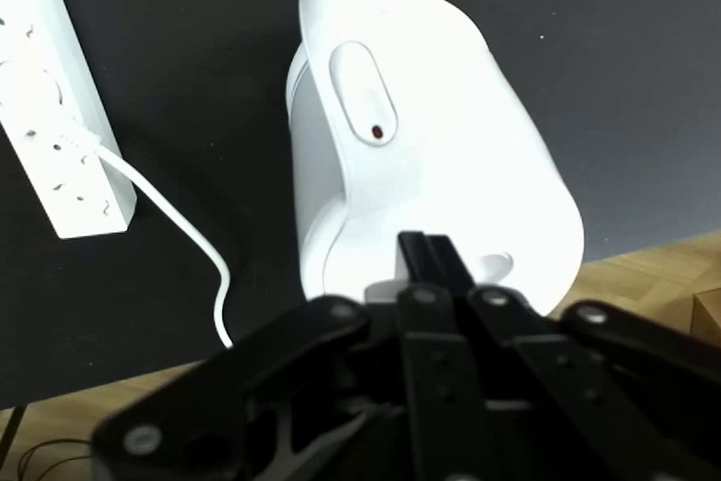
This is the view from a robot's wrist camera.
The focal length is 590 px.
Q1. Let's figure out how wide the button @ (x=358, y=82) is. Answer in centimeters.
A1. 1.8cm.

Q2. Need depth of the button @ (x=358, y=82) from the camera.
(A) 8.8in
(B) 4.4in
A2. A

